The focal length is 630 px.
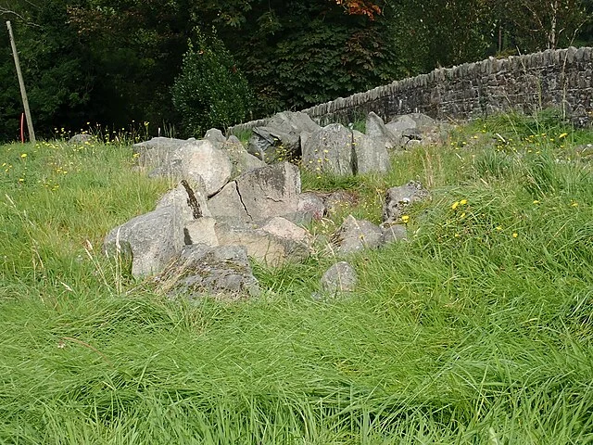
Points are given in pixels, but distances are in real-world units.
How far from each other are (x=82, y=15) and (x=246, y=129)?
1028 centimetres

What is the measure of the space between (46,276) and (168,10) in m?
17.9

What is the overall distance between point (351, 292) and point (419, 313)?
53 centimetres

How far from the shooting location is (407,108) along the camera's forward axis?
12.6 metres

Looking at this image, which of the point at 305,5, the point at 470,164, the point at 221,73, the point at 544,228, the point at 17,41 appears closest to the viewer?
the point at 544,228

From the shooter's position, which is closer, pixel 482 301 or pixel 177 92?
pixel 482 301

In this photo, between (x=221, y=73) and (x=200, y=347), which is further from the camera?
(x=221, y=73)

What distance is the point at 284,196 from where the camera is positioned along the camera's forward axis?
6793mm

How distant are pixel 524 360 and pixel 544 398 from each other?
0.94 feet

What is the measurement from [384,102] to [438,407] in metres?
11.1

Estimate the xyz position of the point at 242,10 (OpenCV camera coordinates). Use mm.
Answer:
(-1647, -6431, 19281)

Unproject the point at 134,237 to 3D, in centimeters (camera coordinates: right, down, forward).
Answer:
(-119, 11, 465)

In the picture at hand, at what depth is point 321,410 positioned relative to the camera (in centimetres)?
275

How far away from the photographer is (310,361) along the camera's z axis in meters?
3.12

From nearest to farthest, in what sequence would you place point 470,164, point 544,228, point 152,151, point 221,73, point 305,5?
point 544,228 < point 470,164 < point 152,151 < point 221,73 < point 305,5

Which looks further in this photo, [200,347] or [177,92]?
[177,92]

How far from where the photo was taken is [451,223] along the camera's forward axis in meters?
4.34

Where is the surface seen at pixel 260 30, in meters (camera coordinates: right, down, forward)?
(-1.07, -5.75, 18.98)

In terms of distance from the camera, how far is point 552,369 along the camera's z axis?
284cm

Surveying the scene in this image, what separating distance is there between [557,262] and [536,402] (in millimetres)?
1310

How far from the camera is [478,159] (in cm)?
562

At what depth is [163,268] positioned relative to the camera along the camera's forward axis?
4.53 metres

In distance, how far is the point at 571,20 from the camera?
14.8 metres
